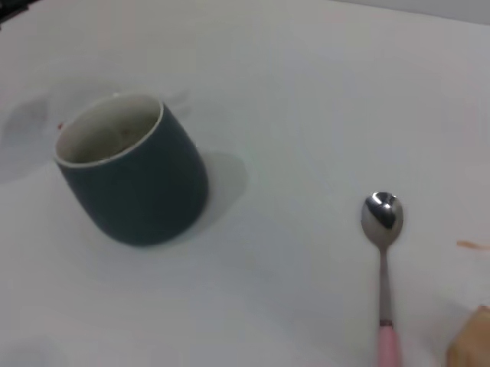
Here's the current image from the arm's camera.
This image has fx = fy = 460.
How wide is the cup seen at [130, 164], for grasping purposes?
88 mm

